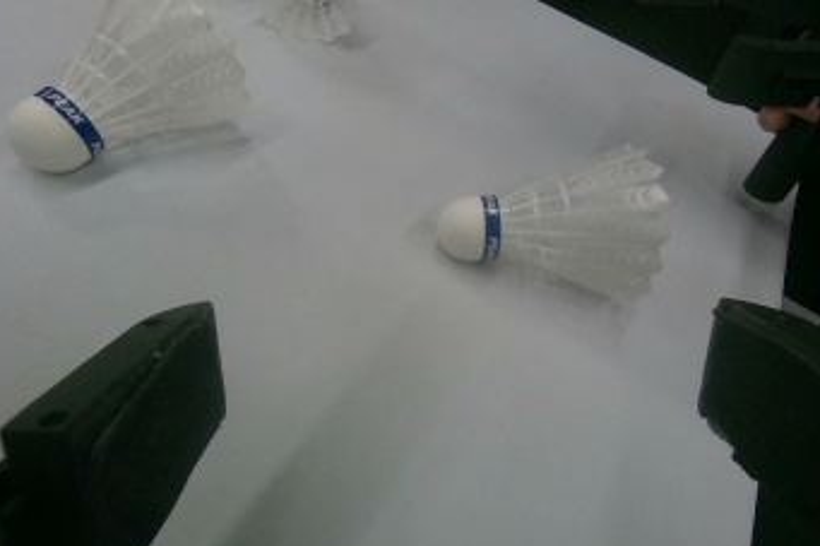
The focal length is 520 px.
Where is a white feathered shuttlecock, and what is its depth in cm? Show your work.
Location: (155, 78)
Endpoints: (13, 109), (234, 41)
Span in the image = sqrt((234 - 13)^2 + (109 - 41)^2) = 231 px
Physical span: about 7.7 cm
Depth = focal length * physical span / span in the image = 520 * 7.7 / 231 = 17.3 cm
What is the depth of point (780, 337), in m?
0.073
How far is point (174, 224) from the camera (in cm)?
18.7
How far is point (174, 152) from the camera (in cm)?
21.1
